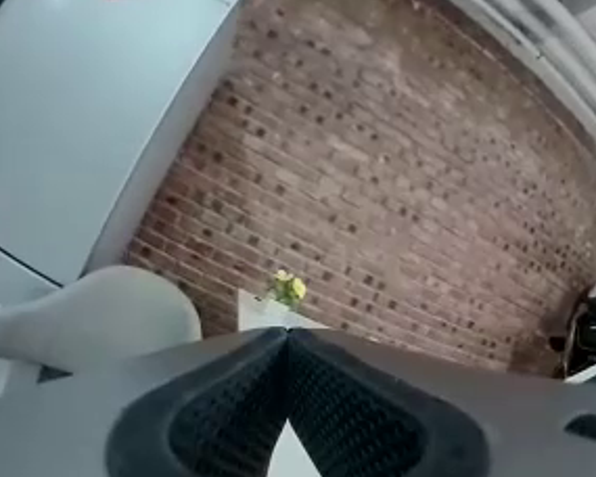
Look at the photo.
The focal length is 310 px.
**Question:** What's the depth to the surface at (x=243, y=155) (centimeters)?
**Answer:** about 124.7 cm

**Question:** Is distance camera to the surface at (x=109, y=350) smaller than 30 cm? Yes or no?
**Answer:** no

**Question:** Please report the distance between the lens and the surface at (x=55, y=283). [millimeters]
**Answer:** about 595 mm

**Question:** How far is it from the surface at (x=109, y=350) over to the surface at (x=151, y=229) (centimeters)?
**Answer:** about 67.1 cm

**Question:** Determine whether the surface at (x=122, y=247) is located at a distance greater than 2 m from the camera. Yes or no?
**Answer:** no

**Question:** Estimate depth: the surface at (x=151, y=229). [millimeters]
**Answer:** about 1203 mm

